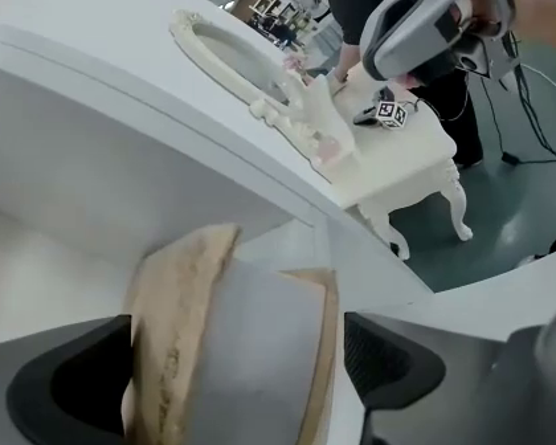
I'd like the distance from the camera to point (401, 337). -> 0.064 m.
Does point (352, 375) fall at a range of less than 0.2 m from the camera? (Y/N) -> Y.
